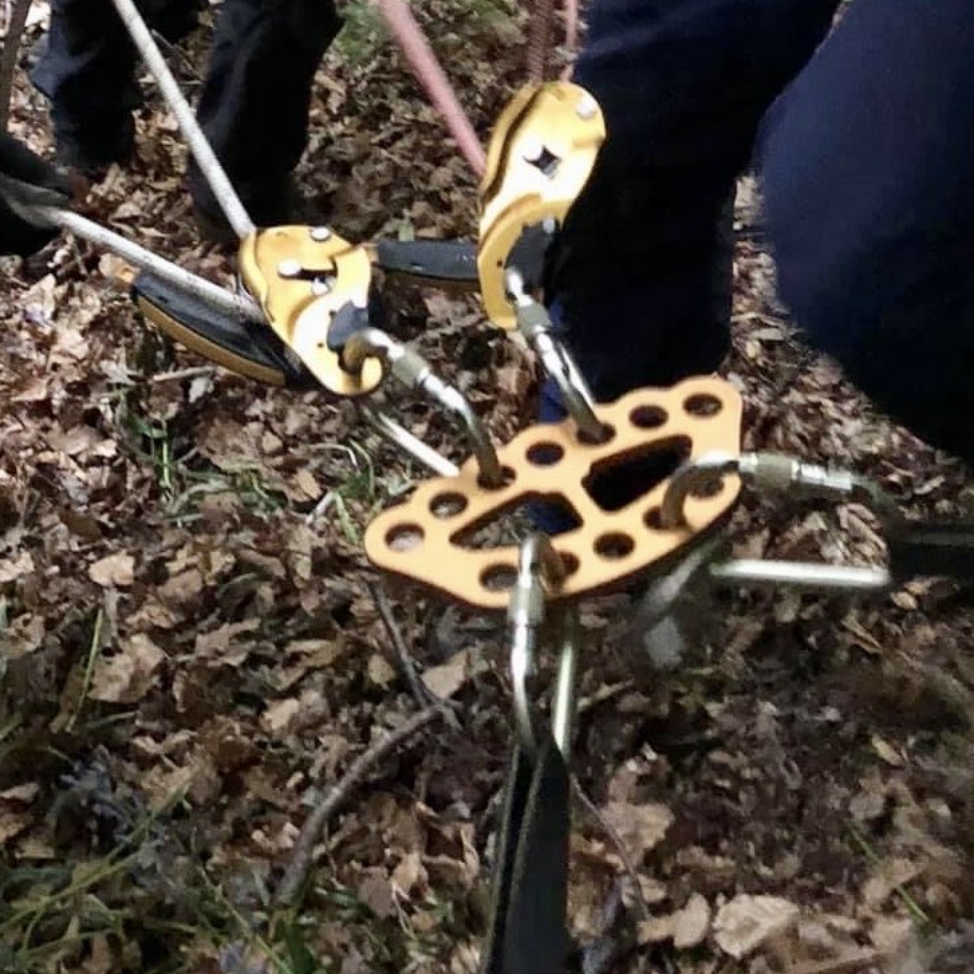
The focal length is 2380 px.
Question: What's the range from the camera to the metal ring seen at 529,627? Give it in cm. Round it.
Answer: ~112 centimetres

